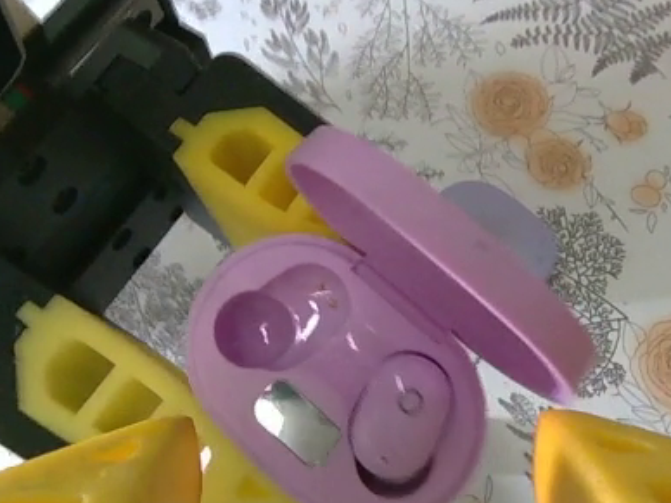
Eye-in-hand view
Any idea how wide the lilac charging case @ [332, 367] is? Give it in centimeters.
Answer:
5 centimeters
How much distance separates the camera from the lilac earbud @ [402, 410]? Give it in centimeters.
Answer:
11 centimeters
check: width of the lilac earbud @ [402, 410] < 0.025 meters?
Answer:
Yes
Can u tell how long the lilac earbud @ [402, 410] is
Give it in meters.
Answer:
0.02 meters
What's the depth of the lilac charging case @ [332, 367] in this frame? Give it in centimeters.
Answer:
12 centimeters
